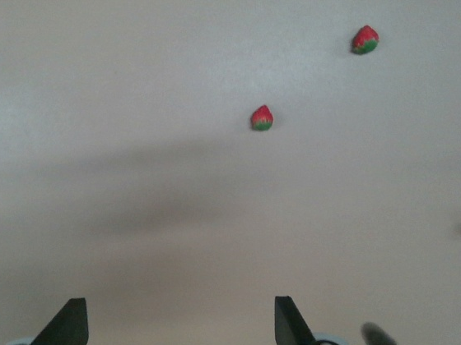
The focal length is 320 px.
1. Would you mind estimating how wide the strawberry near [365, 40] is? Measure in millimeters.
32 millimeters wide.
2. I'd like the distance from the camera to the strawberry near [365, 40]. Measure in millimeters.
Around 440 millimeters.
